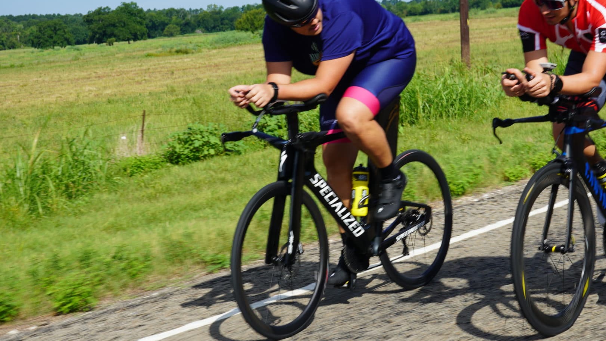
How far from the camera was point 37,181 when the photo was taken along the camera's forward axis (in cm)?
924

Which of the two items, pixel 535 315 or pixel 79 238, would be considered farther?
pixel 79 238

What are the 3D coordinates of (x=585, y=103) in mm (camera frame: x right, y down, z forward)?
(1493, -352, 3889)

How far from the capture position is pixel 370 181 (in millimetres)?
4576

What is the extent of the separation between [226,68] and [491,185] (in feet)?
131

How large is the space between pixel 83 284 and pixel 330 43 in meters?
2.52

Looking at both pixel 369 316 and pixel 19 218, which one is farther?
pixel 19 218

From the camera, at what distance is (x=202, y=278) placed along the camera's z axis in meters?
5.56

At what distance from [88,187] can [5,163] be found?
3.52 feet

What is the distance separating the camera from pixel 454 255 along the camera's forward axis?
5.57 metres

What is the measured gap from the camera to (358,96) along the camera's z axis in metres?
4.16

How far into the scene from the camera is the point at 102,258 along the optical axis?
574 centimetres

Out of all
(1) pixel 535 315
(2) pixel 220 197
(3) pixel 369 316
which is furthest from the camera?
(2) pixel 220 197

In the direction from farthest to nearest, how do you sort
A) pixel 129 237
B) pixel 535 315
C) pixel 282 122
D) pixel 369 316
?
1. pixel 282 122
2. pixel 129 237
3. pixel 369 316
4. pixel 535 315

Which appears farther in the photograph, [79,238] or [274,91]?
[79,238]

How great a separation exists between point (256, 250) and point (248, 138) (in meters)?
9.15

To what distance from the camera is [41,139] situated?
57.5 ft

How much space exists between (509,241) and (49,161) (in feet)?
19.9

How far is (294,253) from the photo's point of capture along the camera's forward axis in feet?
14.0

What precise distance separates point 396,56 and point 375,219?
38.9 inches

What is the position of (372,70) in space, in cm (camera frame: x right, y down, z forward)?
(40, -58, 438)

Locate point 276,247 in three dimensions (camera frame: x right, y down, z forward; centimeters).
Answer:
(-14, 42, 421)

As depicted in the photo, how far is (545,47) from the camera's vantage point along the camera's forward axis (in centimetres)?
427
